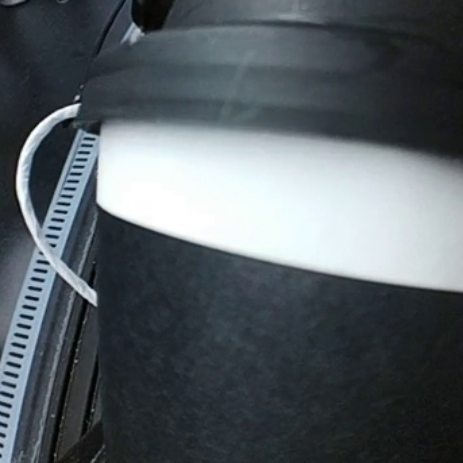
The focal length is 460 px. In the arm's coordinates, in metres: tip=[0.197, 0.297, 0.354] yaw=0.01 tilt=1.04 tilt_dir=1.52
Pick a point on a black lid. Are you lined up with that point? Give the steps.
Black lid: at (443, 88)
Where the gripper would land if lowered straight down: (293, 418)
Error right in the picture ≈ 0.009 m
Error up in the picture ≈ 0.021 m
Picture right, in the arm's axes = (cos(yaw), sin(yaw)) = (cos(0.01), sin(0.01)) = (1.000, 0.010)
Picture up, in the arm's axes = (-sin(yaw), cos(yaw)) = (-0.010, 1.000)
Move = error right · picture right + error up · picture up = 0.009 · (1.000, 0.010) + 0.021 · (-0.010, 1.000) = (0.009, 0.021) m
Target = tip + move = (0.197, 0.297) + (0.009, 0.021) = (0.206, 0.318) m
Distance to move = √(0.009² + 0.021²) = 0.023 m
Lined up (within 0.02 m)? 0.023 ≥ 0.02, so no
